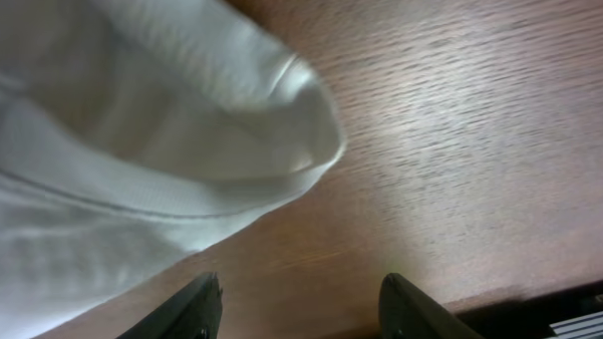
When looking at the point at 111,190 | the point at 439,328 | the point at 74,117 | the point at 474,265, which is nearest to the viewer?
the point at 439,328

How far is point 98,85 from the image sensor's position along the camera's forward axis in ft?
0.342

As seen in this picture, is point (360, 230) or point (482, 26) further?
point (360, 230)

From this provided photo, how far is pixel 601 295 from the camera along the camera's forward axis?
0.893ft

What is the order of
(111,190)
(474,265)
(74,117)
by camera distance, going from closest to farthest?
1. (74,117)
2. (111,190)
3. (474,265)

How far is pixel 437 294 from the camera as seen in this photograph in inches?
9.41

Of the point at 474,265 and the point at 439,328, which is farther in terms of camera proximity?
the point at 474,265

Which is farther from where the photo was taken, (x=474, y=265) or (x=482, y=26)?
(x=474, y=265)

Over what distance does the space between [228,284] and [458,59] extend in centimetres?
16.1

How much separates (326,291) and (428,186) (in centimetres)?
9.7

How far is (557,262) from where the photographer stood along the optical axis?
23.9cm

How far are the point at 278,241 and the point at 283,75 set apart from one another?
9.1cm

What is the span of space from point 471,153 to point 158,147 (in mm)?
138

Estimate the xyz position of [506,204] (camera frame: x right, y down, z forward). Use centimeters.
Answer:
(11.6, 2.0, 18.4)

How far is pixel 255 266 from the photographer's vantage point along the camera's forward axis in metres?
0.181

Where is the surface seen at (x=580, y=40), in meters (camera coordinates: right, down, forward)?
(0.108, -0.050, 0.126)

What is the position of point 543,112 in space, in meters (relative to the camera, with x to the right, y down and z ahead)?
(0.108, -0.025, 0.146)

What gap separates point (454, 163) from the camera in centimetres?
15.7

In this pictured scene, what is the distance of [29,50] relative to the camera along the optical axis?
0.312 feet

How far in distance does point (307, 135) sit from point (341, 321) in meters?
0.169

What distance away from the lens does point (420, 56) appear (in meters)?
0.119

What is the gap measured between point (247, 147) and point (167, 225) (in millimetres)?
56

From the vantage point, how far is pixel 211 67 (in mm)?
107
